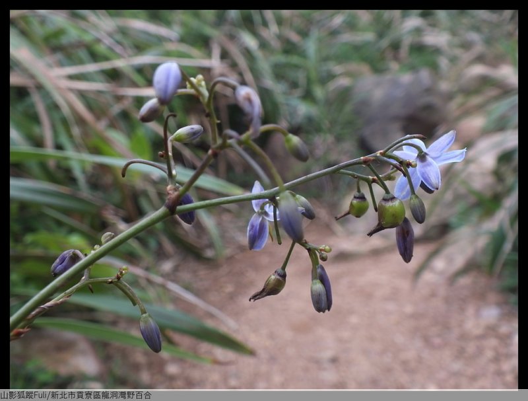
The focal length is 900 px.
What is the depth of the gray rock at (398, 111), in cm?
104.3
